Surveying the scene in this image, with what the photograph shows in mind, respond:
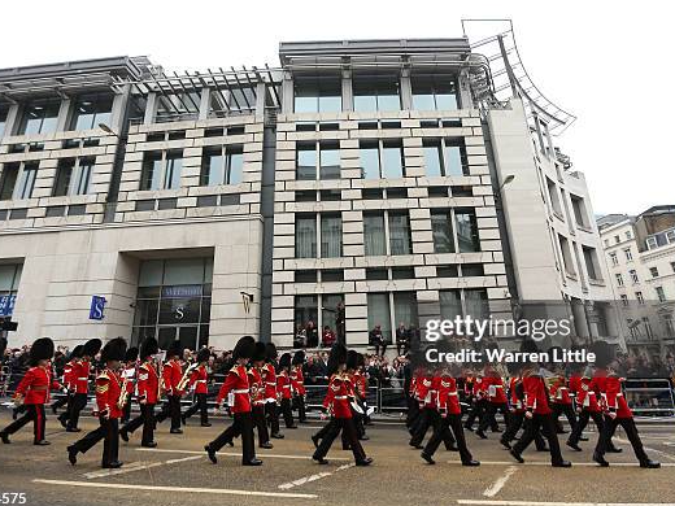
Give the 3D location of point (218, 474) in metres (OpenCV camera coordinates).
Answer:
(-2.06, 3.84, 7.39)

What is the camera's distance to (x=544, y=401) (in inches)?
358

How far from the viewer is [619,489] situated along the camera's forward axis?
6.80 meters

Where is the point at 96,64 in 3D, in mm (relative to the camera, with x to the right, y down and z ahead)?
(-15149, -11887, 26560)

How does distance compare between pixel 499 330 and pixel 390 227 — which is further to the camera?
pixel 390 227

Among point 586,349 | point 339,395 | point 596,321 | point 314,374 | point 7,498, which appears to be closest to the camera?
point 7,498

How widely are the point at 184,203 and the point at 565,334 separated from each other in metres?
20.2

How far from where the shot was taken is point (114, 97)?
89.2ft

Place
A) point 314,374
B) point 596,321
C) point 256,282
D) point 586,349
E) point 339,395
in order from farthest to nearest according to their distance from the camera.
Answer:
point 256,282 → point 314,374 → point 596,321 → point 586,349 → point 339,395

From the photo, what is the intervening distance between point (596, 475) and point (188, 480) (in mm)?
7245

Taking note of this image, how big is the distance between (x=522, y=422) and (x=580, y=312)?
3484 millimetres

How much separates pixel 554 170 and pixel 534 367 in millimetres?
24127

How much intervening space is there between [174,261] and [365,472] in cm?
2001

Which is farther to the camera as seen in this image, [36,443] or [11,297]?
[11,297]

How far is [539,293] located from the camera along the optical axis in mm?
21877

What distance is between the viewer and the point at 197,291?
23.9 m

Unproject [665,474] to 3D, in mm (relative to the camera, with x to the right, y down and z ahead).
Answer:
(6013, 4058, 7777)

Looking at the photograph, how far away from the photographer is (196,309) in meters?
23.7

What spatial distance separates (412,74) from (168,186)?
1644 centimetres

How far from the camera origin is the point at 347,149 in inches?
969

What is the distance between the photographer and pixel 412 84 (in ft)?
87.7

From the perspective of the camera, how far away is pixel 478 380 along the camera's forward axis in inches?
505

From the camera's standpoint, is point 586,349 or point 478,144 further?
point 478,144
